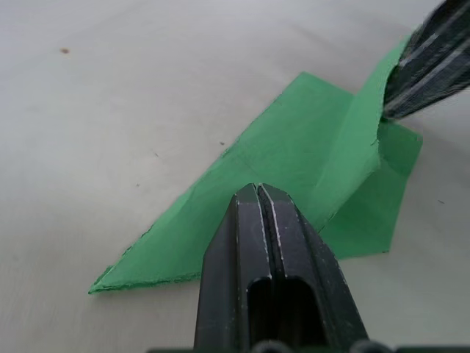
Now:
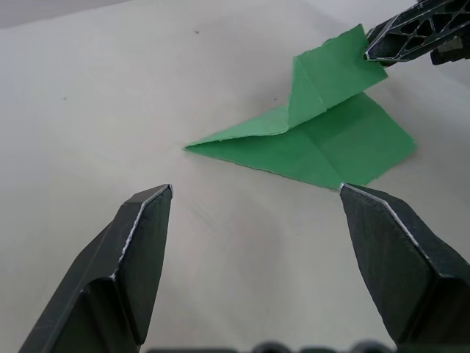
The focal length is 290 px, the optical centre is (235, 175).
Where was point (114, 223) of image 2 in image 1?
on the gripper
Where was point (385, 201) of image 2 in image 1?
on the gripper
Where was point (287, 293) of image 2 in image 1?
out of view
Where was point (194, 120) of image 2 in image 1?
[78, 187]
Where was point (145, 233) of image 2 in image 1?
on the gripper
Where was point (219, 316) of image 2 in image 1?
out of view
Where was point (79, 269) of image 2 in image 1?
on the gripper
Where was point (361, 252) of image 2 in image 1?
on the gripper
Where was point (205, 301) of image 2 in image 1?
out of view
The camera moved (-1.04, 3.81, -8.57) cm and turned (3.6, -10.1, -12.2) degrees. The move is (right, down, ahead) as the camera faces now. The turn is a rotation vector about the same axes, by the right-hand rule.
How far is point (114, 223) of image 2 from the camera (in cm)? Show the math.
Match in image 1: it moves with the camera, so can't triangulate
Depth ≈ 6.8 cm
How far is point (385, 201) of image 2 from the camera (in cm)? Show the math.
Match in image 1: it moves with the camera, so can't triangulate
Depth ≈ 7.4 cm
